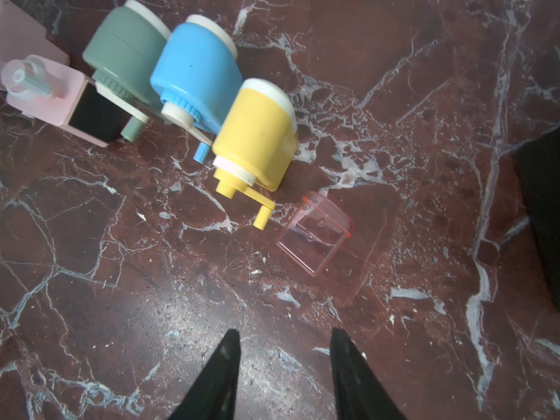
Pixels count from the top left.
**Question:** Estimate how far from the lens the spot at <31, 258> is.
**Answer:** 283mm

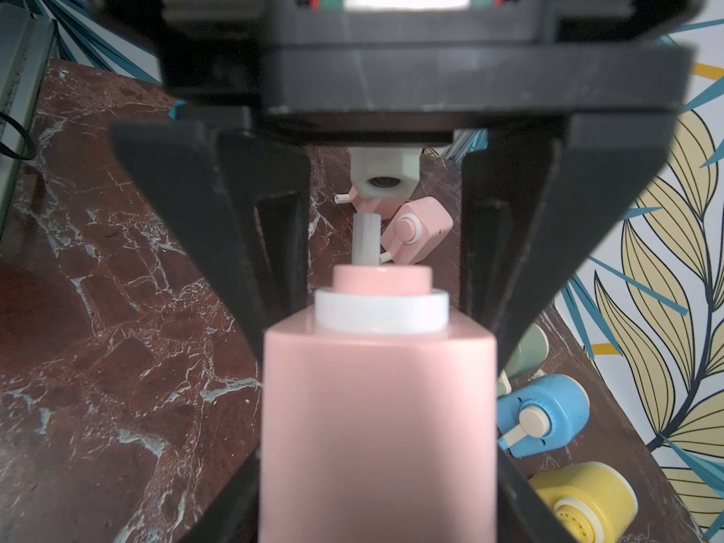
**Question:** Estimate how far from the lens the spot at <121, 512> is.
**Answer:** 192mm

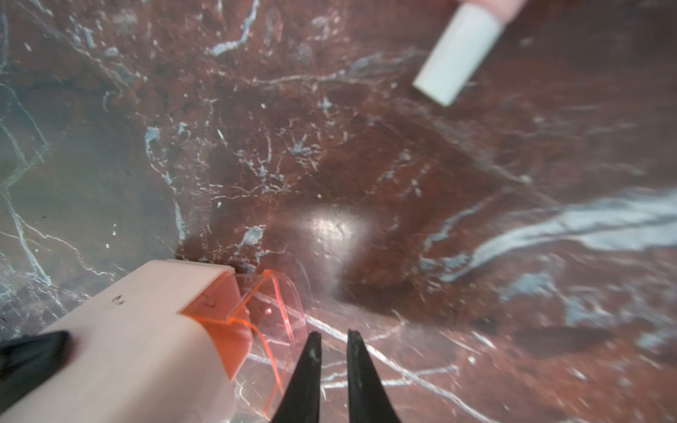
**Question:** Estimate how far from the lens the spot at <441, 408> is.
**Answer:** 117mm

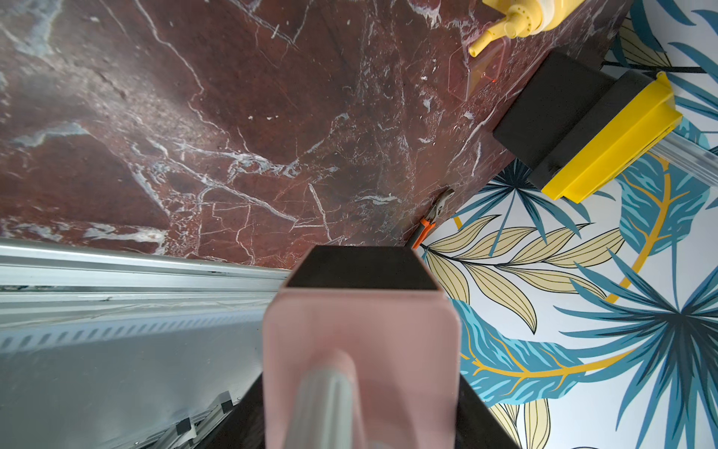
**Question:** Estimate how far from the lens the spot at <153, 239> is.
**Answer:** 231mm

